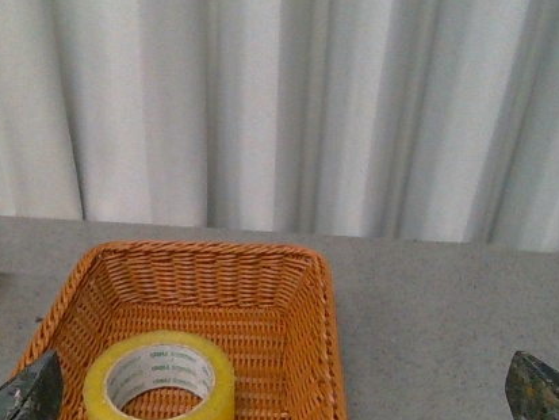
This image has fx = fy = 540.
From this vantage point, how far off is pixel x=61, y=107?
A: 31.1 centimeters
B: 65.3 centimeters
B
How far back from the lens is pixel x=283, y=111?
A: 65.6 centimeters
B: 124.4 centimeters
A
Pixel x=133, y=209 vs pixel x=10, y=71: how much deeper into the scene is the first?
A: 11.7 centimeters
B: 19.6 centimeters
A
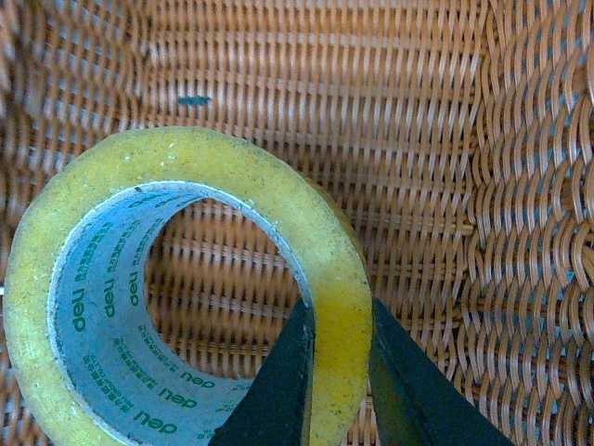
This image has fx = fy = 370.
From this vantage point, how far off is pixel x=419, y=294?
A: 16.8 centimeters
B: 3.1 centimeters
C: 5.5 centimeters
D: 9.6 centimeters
A
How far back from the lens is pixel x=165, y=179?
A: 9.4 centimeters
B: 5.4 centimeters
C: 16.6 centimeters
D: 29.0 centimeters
A
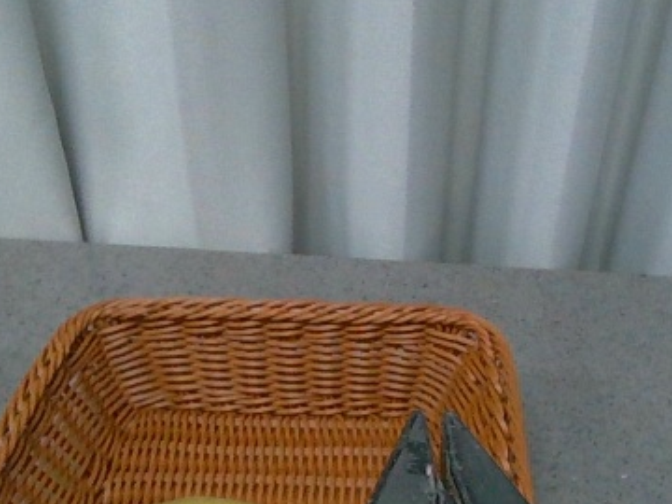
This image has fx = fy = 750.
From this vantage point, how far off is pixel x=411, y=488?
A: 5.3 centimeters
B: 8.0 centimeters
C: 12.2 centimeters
B
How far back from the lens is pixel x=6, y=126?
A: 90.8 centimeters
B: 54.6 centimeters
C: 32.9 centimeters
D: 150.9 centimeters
B
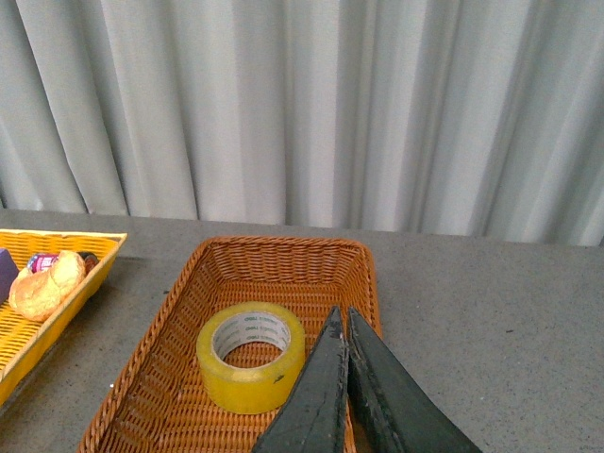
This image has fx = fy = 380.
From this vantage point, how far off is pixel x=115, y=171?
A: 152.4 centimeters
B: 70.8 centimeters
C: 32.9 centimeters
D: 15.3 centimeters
B
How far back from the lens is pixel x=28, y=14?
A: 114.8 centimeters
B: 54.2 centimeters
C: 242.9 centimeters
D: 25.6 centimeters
B
